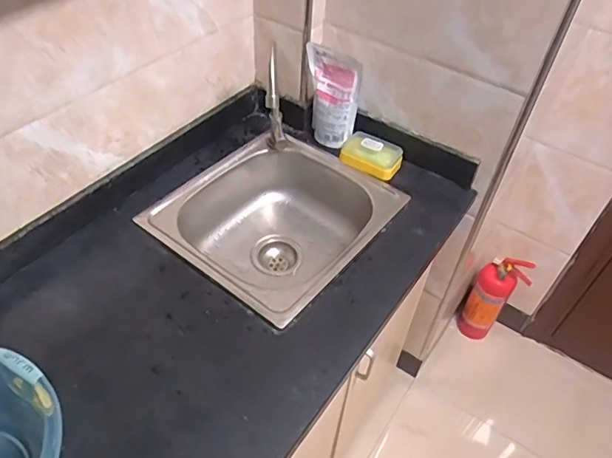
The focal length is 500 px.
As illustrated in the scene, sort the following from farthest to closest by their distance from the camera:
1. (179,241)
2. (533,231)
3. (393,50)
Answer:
(533,231) → (393,50) → (179,241)

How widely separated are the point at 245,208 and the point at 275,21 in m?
0.407

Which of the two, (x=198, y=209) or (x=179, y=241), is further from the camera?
(x=198, y=209)

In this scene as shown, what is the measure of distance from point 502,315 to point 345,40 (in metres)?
1.211

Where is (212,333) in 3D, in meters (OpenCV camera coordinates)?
(-0.146, 0.163, 0.775)

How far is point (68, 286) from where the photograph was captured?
82.2 centimetres

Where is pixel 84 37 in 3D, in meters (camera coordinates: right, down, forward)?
(-0.339, -0.294, 0.760)

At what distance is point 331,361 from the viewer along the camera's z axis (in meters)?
0.759

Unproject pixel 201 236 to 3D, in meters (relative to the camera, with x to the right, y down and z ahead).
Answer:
(-0.235, 0.017, 1.115)

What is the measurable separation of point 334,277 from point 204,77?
1.641 ft

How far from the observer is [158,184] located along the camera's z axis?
39.77 inches

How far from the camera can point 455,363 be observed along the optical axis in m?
1.678

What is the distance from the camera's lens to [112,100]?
2.804 feet

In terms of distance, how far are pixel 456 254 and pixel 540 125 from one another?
41.0 cm

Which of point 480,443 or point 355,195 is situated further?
point 480,443

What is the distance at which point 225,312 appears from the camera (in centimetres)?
80.2

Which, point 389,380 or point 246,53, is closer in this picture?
point 246,53

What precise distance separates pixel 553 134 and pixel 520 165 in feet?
0.362

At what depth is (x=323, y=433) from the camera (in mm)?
1419

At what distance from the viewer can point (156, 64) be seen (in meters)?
0.900

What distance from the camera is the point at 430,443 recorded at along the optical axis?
1.520 m

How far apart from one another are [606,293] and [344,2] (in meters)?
1.228

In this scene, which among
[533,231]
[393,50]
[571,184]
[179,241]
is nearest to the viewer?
[179,241]
